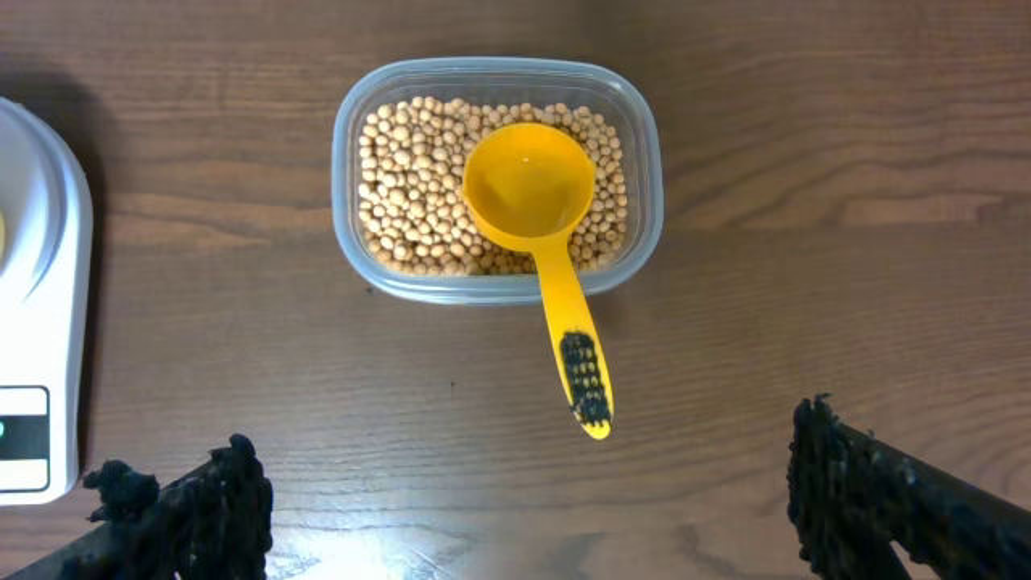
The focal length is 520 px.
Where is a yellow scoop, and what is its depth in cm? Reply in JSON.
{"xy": [527, 187], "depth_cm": 27.1}
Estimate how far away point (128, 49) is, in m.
0.314
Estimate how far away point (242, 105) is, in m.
0.317
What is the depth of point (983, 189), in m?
0.365
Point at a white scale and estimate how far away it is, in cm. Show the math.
Position in the image: (44, 192)
Edge pixels: (46, 126), (46, 501)
Span in the image = 501 - 126 = 375 px
Actual span: about 20.1 cm
Depth = focal length * actual span / span in the image = 520 * 20.1 / 375 = 27.9 cm
